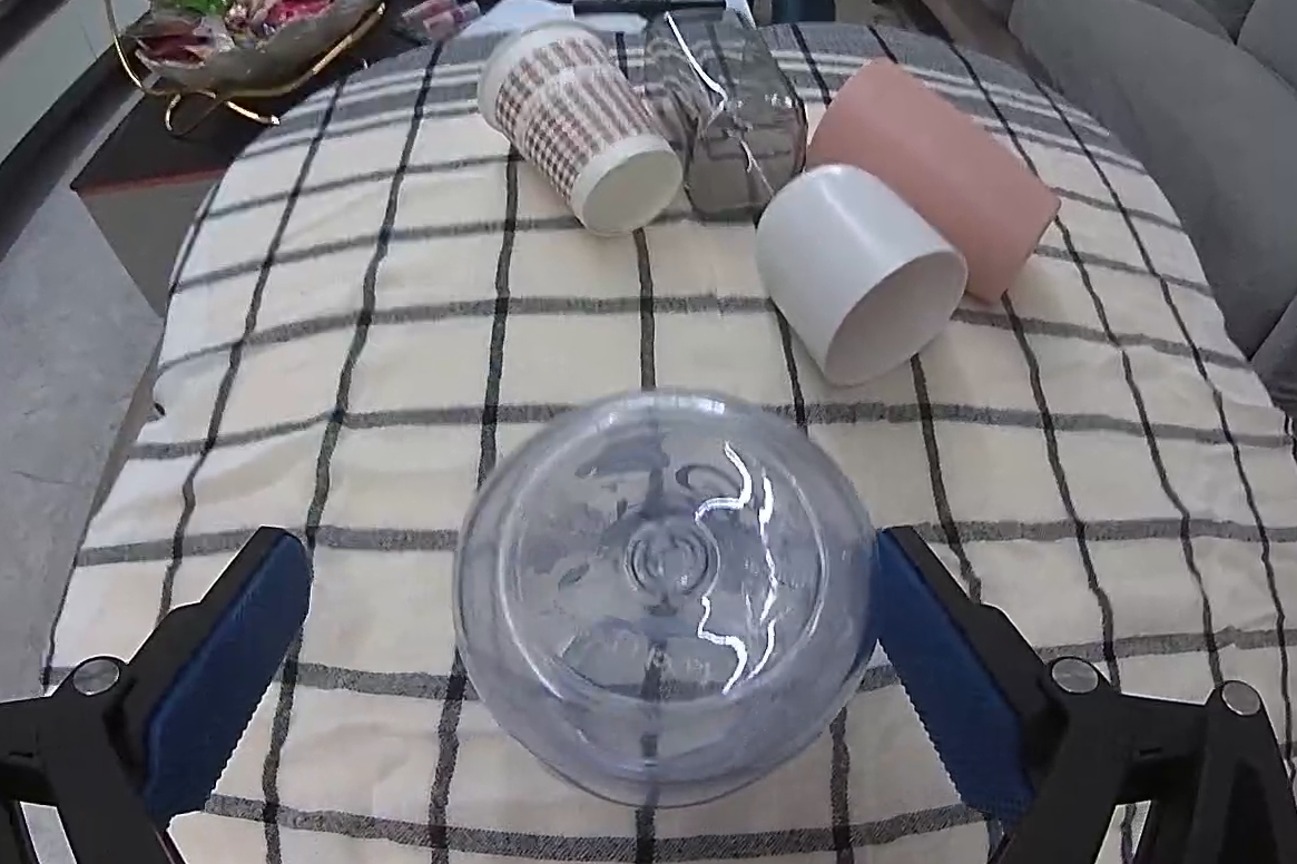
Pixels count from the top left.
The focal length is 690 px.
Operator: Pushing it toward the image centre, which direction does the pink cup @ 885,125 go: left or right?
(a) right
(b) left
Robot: b
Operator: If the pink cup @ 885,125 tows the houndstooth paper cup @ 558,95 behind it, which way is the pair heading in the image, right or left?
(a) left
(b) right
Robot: b
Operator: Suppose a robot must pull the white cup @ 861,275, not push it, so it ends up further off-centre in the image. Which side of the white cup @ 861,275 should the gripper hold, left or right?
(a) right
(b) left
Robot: a
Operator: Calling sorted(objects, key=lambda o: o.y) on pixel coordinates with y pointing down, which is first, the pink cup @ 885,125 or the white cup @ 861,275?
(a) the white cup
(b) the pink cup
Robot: b
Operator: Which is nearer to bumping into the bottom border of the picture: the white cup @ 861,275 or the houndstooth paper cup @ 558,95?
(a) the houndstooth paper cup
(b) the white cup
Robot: b
